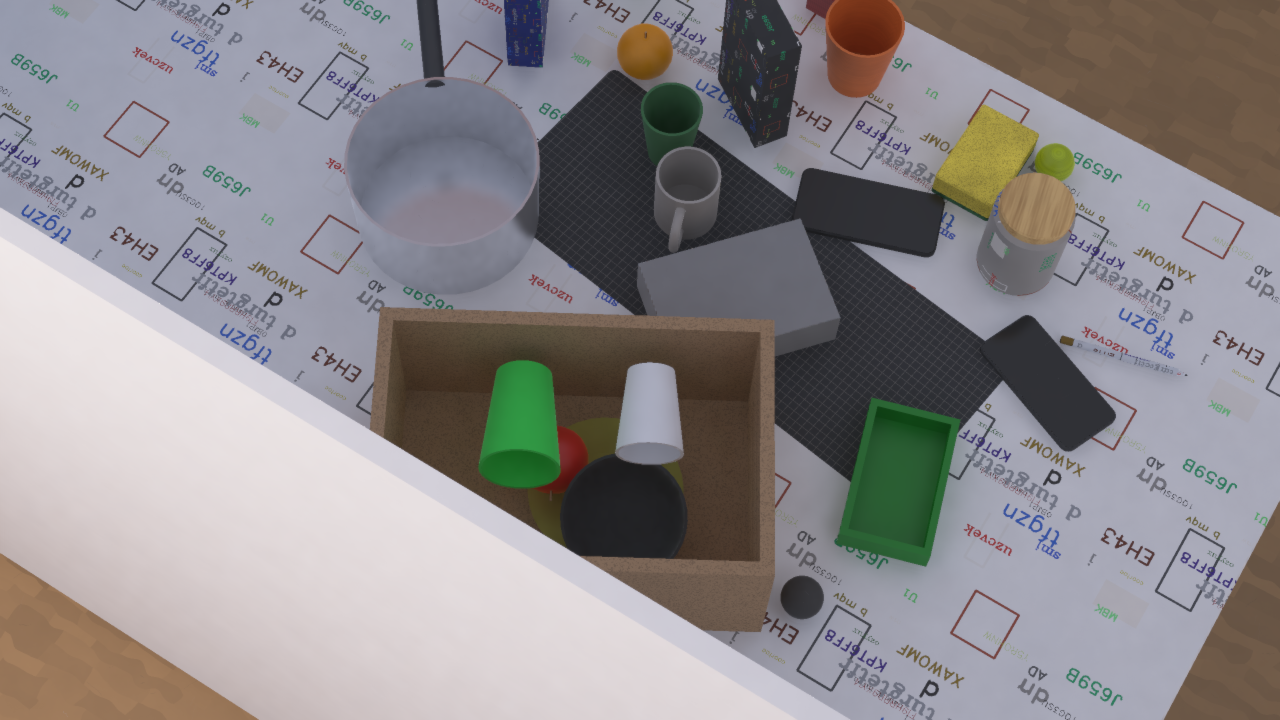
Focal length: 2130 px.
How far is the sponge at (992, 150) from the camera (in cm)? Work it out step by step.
Actual span ≈ 11.5 cm
Opposite edges: (957, 204), (1013, 120)
Apparent span = √((1013 - 957)² + (204 - 120)²) = 101 px
Distance = focal length · actual span / apparent span = 2130 · 11.5 / 101 = 242.5 cm
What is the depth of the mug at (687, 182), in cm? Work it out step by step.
Actual span ≈ 9.7 cm
Opposite edges: (684, 239), (690, 147)
Apparent span = √((690 - 684)² + (239 - 147)²) = 92 px
Distance = focal length · actual span / apparent span = 2130 · 9.7 / 92 = 224.6 cm
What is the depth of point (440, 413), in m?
2.181
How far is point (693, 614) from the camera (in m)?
2.049
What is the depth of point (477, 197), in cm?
228.6
